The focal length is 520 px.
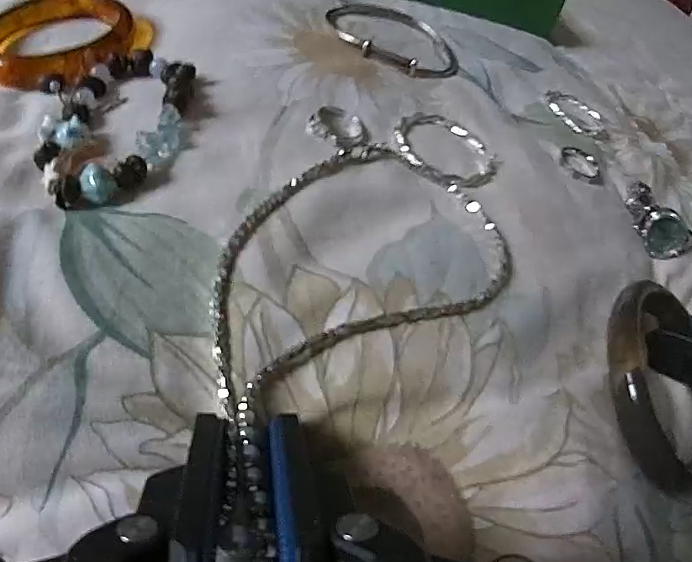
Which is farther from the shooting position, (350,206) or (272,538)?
(350,206)

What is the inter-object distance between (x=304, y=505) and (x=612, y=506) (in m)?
0.092

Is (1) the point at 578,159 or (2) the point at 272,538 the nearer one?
(2) the point at 272,538

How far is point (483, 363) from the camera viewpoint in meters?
0.135

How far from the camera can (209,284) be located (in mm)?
130

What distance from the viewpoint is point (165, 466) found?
0.327 ft

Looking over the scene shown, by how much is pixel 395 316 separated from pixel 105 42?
6.03 inches

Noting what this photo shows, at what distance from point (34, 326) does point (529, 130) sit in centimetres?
21.3

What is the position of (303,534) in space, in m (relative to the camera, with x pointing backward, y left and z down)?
(-0.073, 0.005, 0.039)

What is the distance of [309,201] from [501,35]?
22.1cm

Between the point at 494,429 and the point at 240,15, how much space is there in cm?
20.8

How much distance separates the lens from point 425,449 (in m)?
0.115

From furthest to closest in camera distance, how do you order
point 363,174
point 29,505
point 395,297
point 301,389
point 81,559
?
1. point 363,174
2. point 395,297
3. point 301,389
4. point 29,505
5. point 81,559

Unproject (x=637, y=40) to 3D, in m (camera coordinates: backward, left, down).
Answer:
(-0.413, -0.300, -0.231)

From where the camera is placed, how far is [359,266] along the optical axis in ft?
0.475

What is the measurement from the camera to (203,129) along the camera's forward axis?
0.539 feet

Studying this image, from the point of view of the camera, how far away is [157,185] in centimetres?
14.6

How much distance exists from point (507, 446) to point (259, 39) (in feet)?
0.618

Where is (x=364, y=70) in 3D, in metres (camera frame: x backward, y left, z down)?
(-0.214, -0.011, -0.092)

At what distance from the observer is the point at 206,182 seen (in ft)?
0.492

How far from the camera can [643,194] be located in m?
0.221

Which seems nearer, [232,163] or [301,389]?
[301,389]

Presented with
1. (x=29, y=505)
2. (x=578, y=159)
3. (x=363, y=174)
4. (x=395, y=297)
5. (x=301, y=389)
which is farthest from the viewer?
(x=578, y=159)
